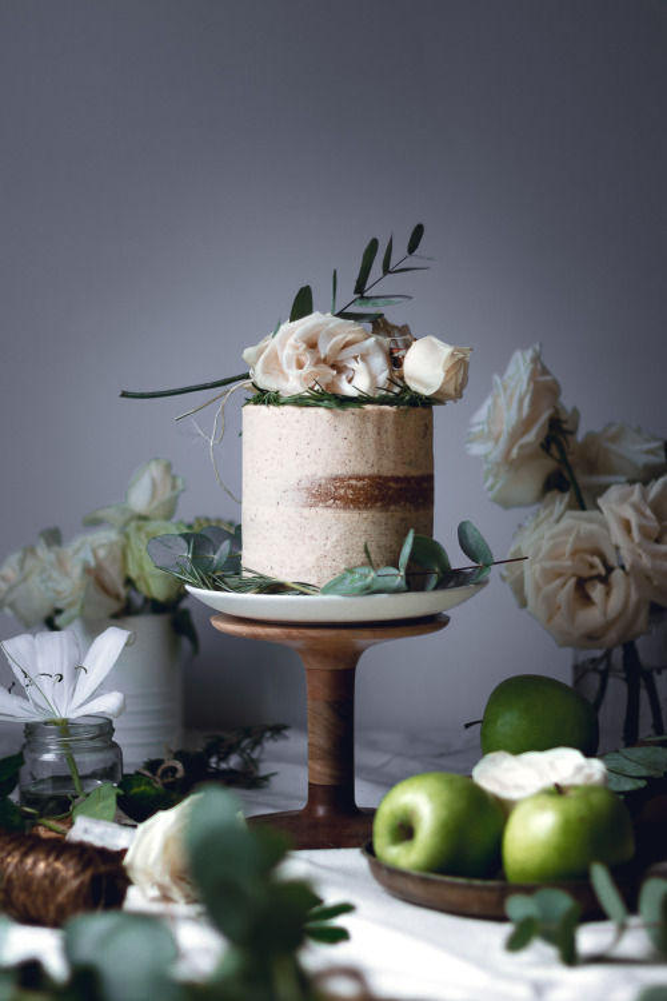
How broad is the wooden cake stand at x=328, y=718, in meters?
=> 0.165 m
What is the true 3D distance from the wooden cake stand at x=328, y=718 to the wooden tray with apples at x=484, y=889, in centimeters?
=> 27.0 cm
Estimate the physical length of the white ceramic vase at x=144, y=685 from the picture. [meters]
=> 0.129 m
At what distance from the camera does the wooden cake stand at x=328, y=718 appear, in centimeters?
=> 126.6 cm
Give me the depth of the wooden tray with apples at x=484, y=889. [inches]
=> 40.3 in
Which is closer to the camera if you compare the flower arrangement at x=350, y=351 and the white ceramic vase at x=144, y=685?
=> the flower arrangement
